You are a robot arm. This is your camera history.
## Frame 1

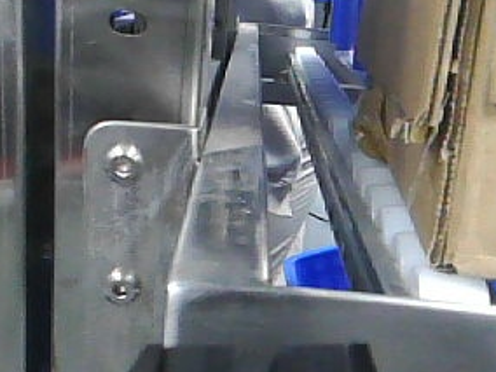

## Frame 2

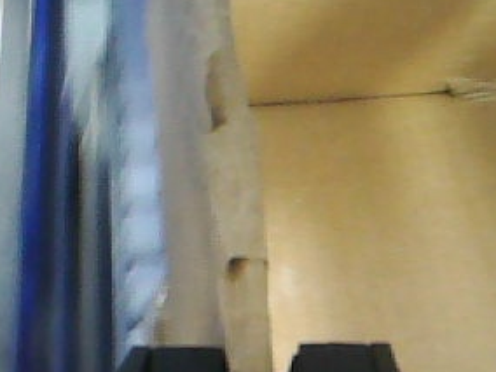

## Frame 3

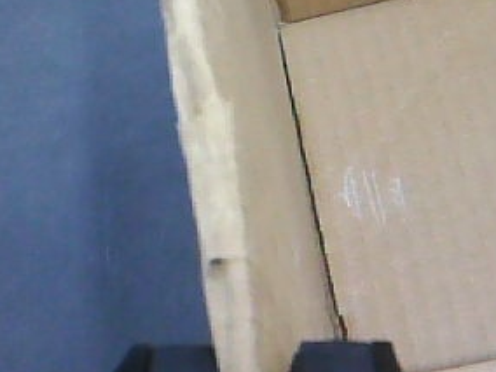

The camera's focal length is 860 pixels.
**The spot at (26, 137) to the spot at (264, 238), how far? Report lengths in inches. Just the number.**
17.6

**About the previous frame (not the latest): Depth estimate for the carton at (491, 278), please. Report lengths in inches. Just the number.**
12.8

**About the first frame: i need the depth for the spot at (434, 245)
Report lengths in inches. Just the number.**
10.4

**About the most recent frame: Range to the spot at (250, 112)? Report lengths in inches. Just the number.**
5.4

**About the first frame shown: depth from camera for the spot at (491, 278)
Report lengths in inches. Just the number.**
10.1

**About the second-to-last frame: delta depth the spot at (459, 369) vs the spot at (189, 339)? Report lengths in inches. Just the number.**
7.8

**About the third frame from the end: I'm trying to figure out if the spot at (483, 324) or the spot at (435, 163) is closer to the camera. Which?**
spot at (483, 324)

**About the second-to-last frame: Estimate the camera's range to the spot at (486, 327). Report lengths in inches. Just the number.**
12.5

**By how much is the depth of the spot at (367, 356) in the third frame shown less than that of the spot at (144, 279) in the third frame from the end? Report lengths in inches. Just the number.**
8.3

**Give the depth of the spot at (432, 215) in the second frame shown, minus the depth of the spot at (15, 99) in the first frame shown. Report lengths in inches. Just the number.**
2.1

